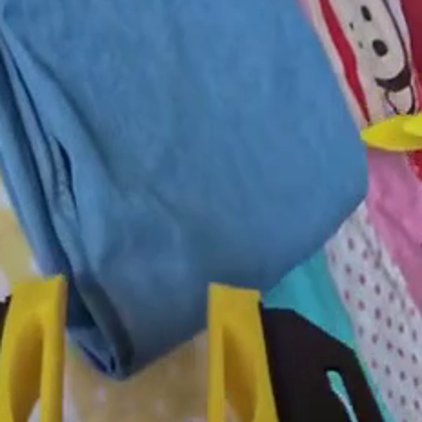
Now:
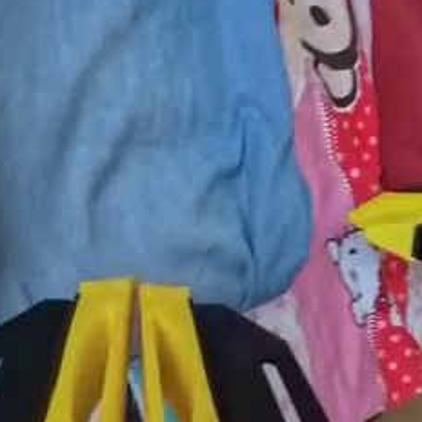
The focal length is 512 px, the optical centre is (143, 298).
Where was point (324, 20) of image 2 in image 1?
[383, 50]
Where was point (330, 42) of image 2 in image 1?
[390, 68]
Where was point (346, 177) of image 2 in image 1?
out of view
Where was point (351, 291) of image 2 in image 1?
out of view
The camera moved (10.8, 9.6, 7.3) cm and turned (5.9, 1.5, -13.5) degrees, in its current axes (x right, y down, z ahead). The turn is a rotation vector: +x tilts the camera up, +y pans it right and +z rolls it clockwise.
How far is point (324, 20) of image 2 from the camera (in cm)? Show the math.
Same point in image 1: (383, 50)
Lens distortion: too large to triangulate
Depth by eye ~ 36.8 cm
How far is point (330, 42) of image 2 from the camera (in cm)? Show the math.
Same point in image 1: (390, 68)
Lens distortion: too large to triangulate
Depth by eye ~ 37.3 cm
